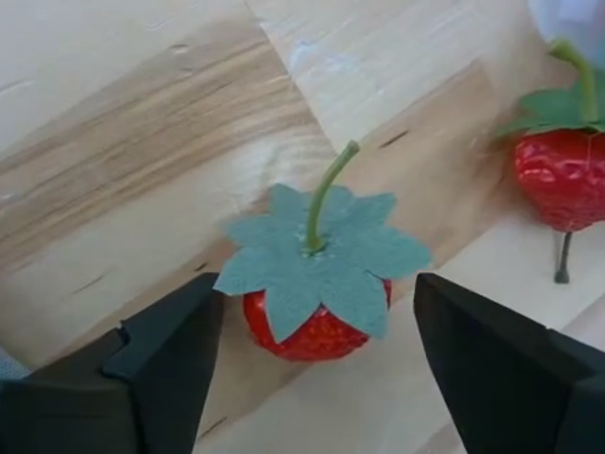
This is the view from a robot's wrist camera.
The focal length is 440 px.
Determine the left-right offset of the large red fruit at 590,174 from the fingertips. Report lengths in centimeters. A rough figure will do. Probably 7 cm right.
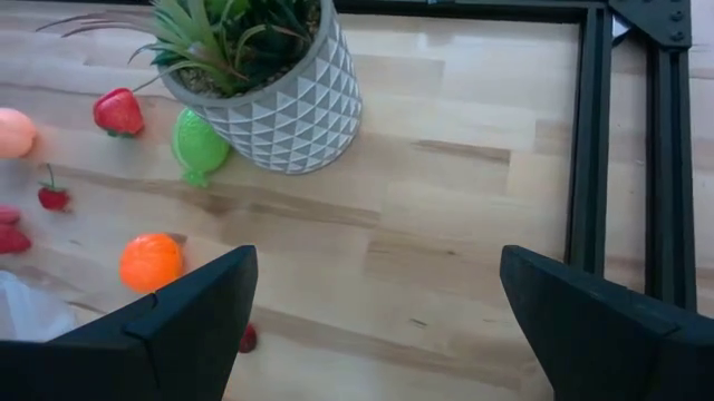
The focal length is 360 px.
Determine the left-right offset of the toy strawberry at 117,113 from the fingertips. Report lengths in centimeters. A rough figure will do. Probably 26 cm left.
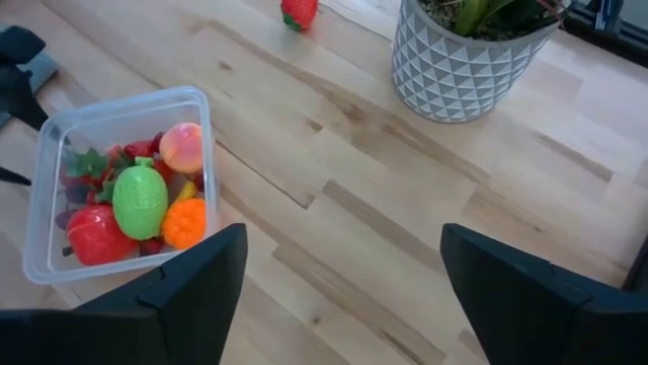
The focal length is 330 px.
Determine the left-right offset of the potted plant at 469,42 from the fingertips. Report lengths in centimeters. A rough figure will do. Probably 11 cm right.
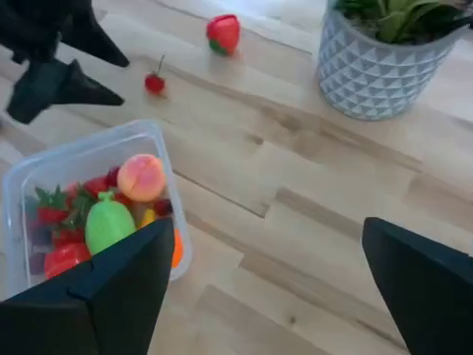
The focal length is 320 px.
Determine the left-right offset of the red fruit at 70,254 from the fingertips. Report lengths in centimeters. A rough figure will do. Probably 18 cm left.
